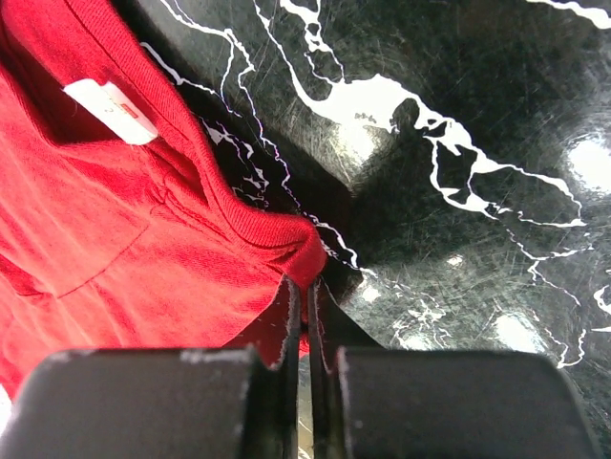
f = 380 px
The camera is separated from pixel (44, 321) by 29 centimetres.
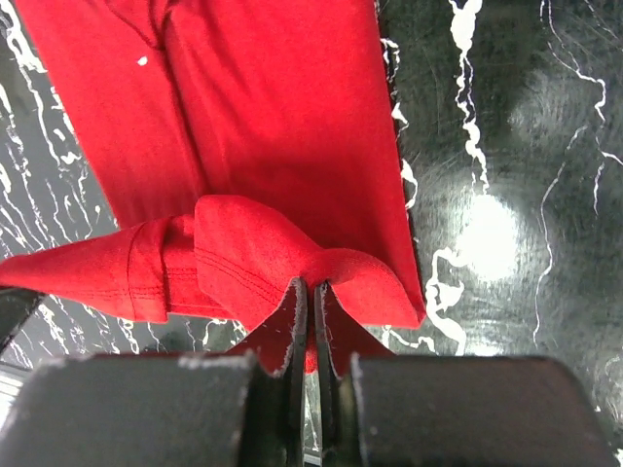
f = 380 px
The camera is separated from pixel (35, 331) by 50 centimetres.
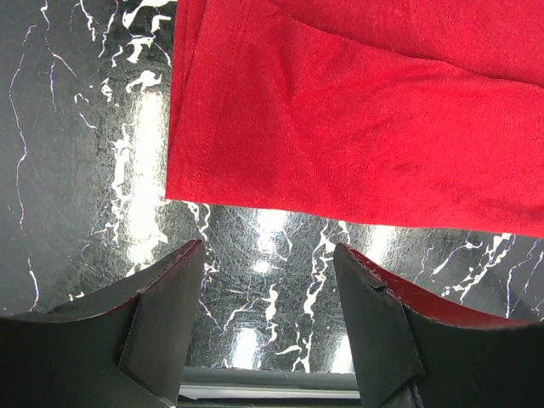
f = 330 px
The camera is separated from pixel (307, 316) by 29 centimetres.
